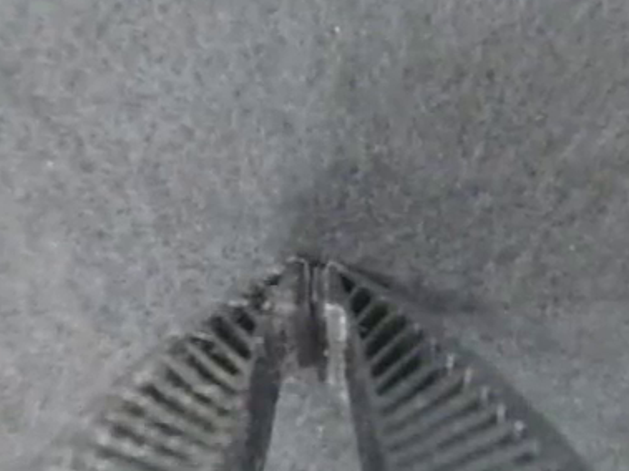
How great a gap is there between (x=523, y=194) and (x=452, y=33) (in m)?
0.026

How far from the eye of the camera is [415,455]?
0.087 meters

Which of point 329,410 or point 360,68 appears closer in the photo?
point 360,68

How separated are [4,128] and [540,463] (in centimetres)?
8.8

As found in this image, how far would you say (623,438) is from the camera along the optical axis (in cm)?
12.3

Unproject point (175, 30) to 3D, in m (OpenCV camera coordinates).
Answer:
(-0.020, -0.029, 0.107)

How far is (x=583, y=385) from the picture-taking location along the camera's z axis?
0.120 meters

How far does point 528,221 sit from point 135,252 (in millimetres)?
61

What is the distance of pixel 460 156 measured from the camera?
0.357 feet

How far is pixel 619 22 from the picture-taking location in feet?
0.327

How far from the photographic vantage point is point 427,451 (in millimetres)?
87

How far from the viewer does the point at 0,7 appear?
10.9 centimetres

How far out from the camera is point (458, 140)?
0.354 ft

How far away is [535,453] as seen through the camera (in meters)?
0.085

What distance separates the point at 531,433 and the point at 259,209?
2.01 inches

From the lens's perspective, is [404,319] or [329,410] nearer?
[404,319]

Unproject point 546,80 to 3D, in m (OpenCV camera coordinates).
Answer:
(0.033, -0.022, 0.103)

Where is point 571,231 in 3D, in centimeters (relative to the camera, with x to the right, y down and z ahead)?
(3.8, -0.1, 11.1)

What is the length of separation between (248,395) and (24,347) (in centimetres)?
5.2
